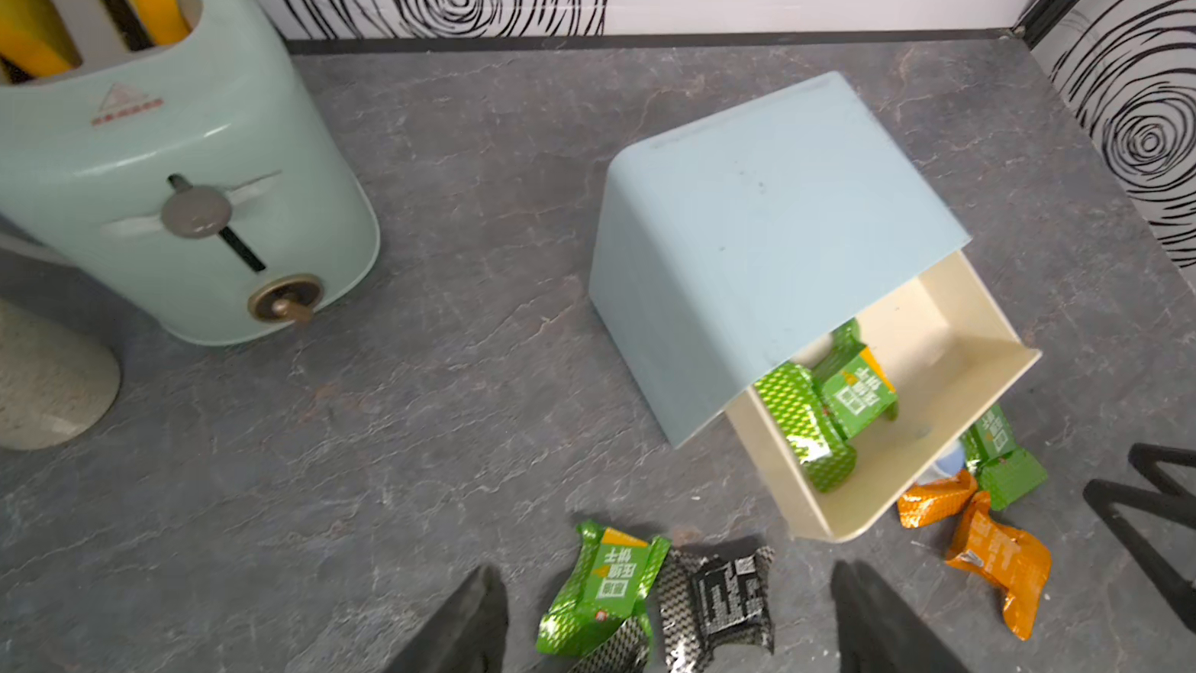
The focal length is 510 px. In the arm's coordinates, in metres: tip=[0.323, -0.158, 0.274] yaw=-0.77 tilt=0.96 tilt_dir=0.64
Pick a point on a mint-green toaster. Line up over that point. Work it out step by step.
Mint-green toaster: pixel (179, 149)
Going straight down, the gripper lands at: (576, 579)
Gap right in the image ≈ -0.191 m
Gap up in the image ≈ 0.155 m
Image right, in the arm's axes = (cos(yaw), sin(yaw)) = (cos(-0.77), sin(-0.77)) = (0.718, -0.696)
Image up, in the arm's axes = (-sin(yaw), cos(yaw)) = (0.696, 0.718)
Move = gap right × image right + gap up × image up = -0.191 × (0.718, -0.696) + 0.155 × (0.696, 0.718) = (-0.029, 0.244) m
Target = tip + move = (0.323, -0.158) + (-0.029, 0.244) = (0.294, 0.086) m
Distance to move = √((-0.029)² + 0.244²) = 0.246 m
Lined up before moving (within 0.02 m)? 0.246 ≥ 0.02, so no
